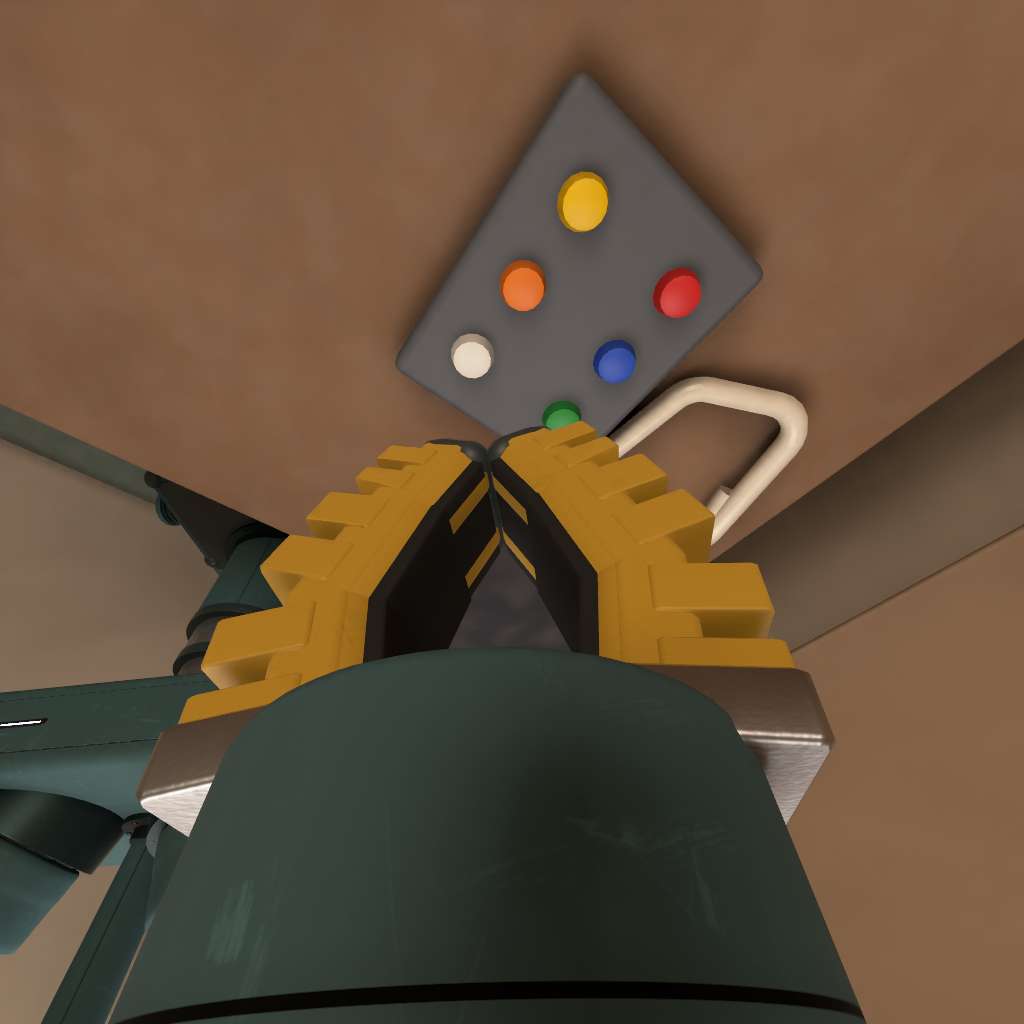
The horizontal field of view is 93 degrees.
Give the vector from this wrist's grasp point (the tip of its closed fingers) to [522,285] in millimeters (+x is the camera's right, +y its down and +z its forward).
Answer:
(11, -152, 210)

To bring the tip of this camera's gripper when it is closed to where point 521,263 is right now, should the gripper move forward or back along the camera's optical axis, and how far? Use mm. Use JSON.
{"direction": "forward", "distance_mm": 209}

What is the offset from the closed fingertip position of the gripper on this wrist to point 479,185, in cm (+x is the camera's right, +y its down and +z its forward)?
(-1.8, -21.8, 20.8)

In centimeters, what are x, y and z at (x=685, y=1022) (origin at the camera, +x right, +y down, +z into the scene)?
(1.0, 3.0, 2.8)

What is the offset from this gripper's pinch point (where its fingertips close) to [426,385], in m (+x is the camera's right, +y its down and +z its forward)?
(-0.064, -0.100, 0.268)

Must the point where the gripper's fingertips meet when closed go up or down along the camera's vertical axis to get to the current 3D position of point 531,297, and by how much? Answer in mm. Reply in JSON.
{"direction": "up", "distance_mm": 146}

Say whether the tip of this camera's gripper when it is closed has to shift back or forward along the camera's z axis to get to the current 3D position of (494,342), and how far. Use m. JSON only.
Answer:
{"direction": "forward", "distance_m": 0.247}

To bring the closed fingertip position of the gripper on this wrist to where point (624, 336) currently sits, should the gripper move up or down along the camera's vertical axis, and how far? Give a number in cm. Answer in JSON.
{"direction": "up", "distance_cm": 13.1}

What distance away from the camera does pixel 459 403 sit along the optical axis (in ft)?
1.299

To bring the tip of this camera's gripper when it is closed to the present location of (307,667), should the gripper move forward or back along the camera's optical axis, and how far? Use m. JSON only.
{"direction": "back", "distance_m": 0.050}

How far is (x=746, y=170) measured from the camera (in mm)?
324

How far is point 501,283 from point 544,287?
0.097ft

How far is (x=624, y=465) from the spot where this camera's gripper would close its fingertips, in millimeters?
36

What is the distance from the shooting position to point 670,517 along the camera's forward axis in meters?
0.082

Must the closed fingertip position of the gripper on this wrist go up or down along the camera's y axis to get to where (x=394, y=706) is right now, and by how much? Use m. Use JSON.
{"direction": "down", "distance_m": 0.018}

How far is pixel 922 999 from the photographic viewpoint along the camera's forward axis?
1.403 feet

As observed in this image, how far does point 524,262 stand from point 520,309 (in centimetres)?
2.9

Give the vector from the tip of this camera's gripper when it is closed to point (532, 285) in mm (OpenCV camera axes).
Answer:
(18, -152, 211)

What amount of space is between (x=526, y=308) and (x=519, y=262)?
0.029 metres

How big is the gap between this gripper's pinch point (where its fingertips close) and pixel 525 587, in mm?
383
